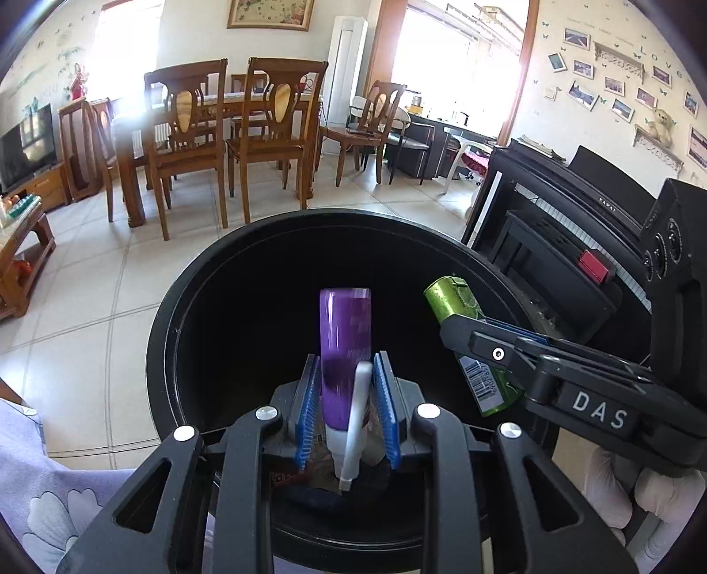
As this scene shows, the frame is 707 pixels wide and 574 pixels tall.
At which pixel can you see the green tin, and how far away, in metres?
(450, 300), 0.167 metres

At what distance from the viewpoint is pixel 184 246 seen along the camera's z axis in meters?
1.298

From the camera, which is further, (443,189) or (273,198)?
(443,189)

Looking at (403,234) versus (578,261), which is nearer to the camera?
(403,234)

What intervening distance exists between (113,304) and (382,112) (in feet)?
8.051

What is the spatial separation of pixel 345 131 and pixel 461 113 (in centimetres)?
197.8

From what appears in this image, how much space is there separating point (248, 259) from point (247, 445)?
0.192 m

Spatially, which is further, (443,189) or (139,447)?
(443,189)

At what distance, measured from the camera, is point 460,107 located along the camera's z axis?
310.6 cm

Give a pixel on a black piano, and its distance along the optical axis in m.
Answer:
(574,212), 0.870 m

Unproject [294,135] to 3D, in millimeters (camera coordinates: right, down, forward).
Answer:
(-327, -998, 1486)

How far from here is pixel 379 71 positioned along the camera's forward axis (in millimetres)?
2481

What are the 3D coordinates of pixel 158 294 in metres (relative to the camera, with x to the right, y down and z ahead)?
(-0.856, 0.000, 1.027)

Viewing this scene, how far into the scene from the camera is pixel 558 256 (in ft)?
3.295

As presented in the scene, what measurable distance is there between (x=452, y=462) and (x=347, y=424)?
0.059 metres

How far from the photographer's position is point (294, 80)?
1077 millimetres

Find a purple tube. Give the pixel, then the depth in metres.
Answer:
[345,335], 0.112 metres

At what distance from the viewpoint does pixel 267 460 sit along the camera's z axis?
62mm

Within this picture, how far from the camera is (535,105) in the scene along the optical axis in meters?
1.086

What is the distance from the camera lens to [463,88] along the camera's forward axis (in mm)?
3011

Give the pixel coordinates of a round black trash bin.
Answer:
(168, 309)
